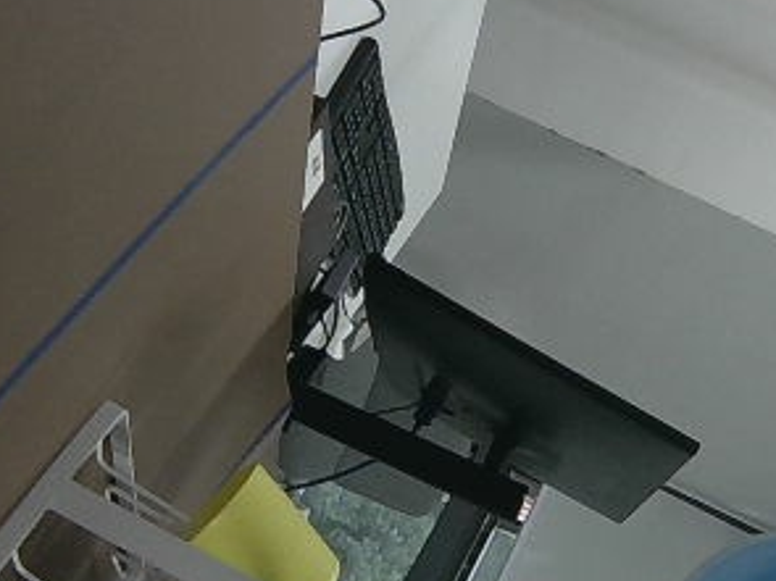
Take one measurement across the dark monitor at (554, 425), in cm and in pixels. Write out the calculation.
Physical span: about 31.3 cm
Edges: (367, 317), (659, 486)
Span in pixels = sqrt((659 - 367)^2 + (486 - 317)^2) = 337 px
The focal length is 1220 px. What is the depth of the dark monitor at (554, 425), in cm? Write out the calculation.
Depth = focal length * physical span / span in pixels = 1220 * 31.3 / 337 = 113.3 cm
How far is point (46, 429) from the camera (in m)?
0.612
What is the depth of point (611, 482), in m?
1.218
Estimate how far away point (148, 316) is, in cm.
68.1
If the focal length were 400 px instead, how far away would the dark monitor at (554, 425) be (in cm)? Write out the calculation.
Depth = focal length * physical span / span in pixels = 400 * 31.3 / 337 = 37.2 cm
